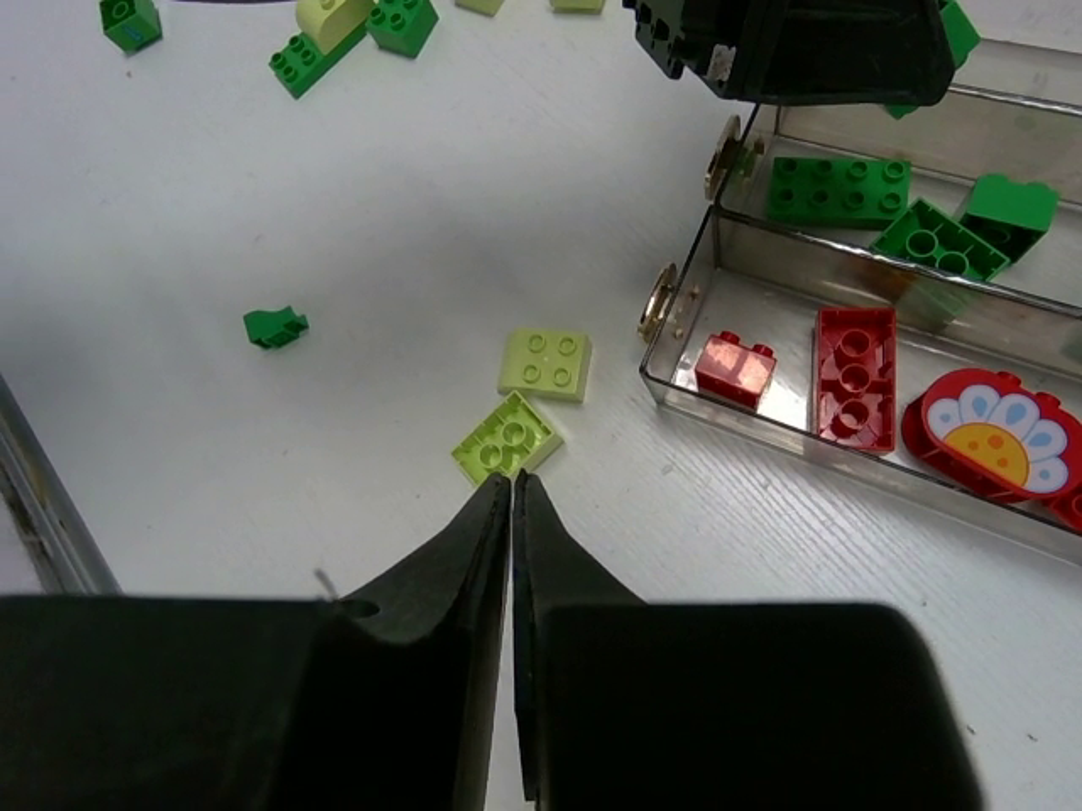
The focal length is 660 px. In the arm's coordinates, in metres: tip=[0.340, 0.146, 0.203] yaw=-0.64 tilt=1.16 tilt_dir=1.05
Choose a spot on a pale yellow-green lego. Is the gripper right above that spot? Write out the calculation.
Pale yellow-green lego: at (332, 29)
Spot straight below the gripper: (623, 544)
Gap right in the image: about -0.176 m
Gap up in the image: about 0.322 m
Image right, in the arm's axes = (cos(yaw), sin(yaw)) = (cos(-0.64), sin(-0.64)) = (0.802, -0.597)
Image up, in the arm's axes = (-sin(yaw), cos(yaw)) = (0.597, 0.802)
Move = gap right * image right + gap up * image up = -0.176 * (0.802, -0.597) + 0.322 * (0.597, 0.802) = (0.051, 0.363) m
Goal = tip + move = (0.340, 0.146) + (0.051, 0.363) = (0.391, 0.509) m
Length of the move = sqrt(0.051^2 + 0.363^2) = 0.367 m
Lined up (within 0.02 m)? 0.367 >= 0.02, so no
